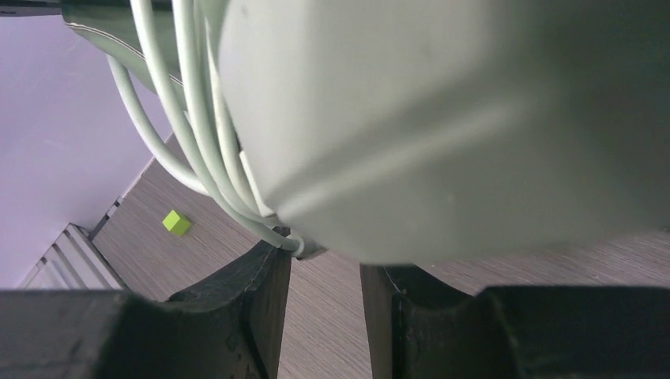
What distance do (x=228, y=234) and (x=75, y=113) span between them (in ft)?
1.164

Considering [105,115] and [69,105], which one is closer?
[69,105]

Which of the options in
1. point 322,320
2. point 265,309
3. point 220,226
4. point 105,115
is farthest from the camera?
point 105,115

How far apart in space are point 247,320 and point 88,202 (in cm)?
72.3

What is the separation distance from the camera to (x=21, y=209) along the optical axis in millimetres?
566

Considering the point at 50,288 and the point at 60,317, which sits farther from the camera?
the point at 50,288

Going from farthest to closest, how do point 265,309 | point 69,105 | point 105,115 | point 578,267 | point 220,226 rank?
point 105,115
point 69,105
point 220,226
point 578,267
point 265,309

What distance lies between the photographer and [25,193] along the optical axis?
56.1 cm

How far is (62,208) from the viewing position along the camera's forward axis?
2.001 ft

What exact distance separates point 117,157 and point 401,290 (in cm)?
71.5

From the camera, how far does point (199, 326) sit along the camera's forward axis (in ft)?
0.154

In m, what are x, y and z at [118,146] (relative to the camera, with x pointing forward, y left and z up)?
(0.639, 0.401, 0.089)

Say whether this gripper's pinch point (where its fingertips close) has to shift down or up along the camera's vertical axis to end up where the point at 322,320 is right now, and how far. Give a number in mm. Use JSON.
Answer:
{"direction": "down", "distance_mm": 122}

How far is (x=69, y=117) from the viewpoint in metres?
0.562

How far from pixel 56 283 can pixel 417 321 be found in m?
0.717

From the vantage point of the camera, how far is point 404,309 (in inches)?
2.42

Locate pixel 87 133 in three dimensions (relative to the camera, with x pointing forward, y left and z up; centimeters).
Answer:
(59.2, 42.6, 10.5)

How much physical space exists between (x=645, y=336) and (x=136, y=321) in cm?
5.1

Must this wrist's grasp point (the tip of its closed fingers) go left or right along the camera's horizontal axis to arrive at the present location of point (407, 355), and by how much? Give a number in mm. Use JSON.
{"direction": "right", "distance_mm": 16}

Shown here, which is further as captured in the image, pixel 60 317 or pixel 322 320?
pixel 322 320

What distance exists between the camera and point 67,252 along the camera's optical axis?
595 mm

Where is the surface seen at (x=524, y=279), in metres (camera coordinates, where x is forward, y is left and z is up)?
(0.320, -0.183, -0.081)

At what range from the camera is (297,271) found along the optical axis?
1.360 feet

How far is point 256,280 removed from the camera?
8.6 centimetres

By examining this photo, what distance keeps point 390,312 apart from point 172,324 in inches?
1.66

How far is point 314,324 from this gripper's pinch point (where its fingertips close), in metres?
0.263

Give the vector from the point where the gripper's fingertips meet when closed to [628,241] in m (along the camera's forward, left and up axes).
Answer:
(0.152, -0.269, -0.024)
